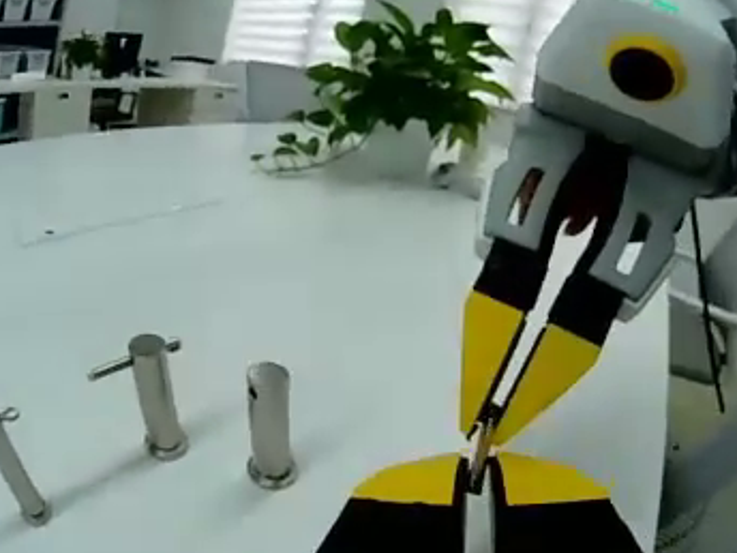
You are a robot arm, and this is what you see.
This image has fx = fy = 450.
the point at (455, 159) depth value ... 960 mm.
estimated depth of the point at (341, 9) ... 2992 mm.
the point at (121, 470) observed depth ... 199 mm.
